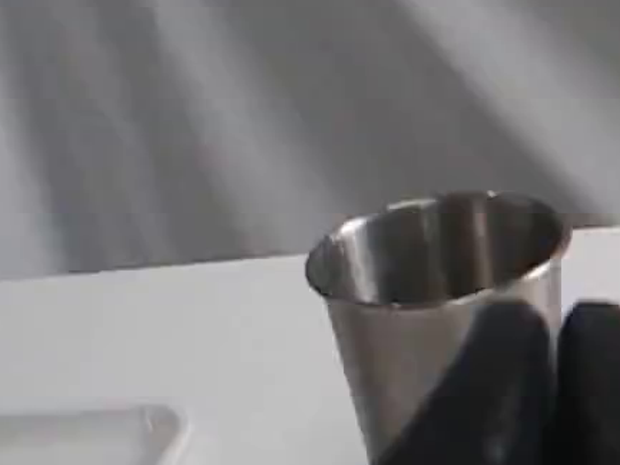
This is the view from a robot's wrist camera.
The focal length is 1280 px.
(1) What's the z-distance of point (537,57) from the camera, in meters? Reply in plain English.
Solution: Looking through the camera, point (537,57) is about 1.008m away.
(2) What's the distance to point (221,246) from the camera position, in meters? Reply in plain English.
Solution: The range from the camera to point (221,246) is 1.150m.
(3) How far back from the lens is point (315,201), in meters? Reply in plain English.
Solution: Measured from the camera, point (315,201) is 1.104m away.
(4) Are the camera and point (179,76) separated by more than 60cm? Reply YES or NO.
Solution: YES
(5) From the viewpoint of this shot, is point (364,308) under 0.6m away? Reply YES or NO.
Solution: YES
